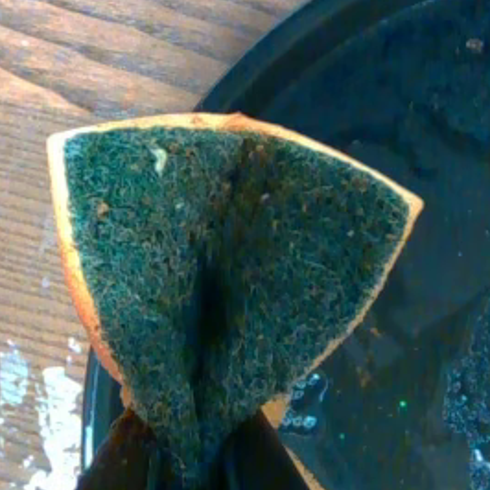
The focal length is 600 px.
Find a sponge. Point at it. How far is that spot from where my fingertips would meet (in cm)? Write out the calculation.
Where the fingertips would meet: pixel (185, 417), depth ~ 9.5 cm
Sponge: pixel (233, 229), depth ~ 8.4 cm
Ahead = object depth - fingertip depth = 8.4 - 9.5 = -1.1 cm
Right of the fingertips ~ 0.7 cm
Down from the fingertips ~ -3.0 cm
Straight-line distance = sqrt(ahead**2 + right**2 + down**2) = sqrt((-1.1)**2 + 0.7**2 + (-3.0)**2) = 3.3 cm
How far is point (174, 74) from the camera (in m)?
0.226
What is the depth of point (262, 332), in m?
0.081
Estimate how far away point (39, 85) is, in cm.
22.8
